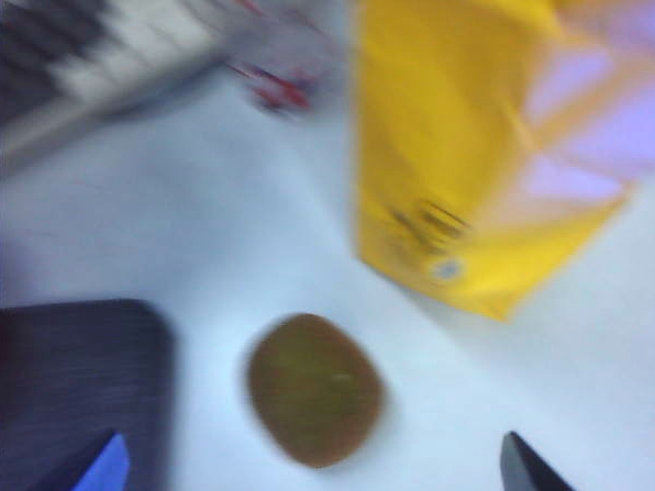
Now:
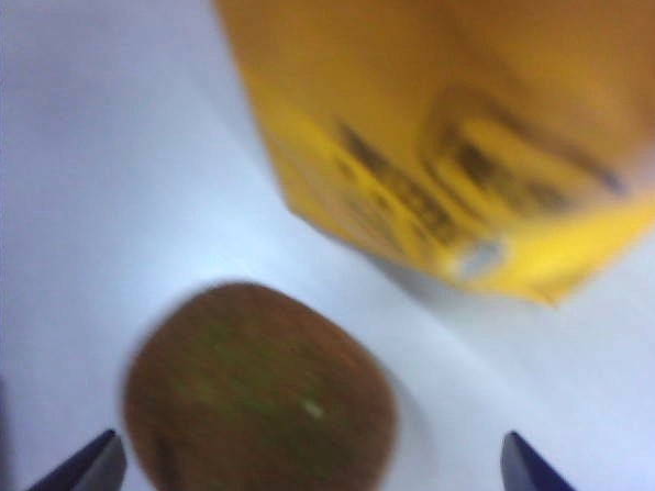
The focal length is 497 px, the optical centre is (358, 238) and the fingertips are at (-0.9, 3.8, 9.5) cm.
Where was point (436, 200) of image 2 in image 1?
[422, 234]
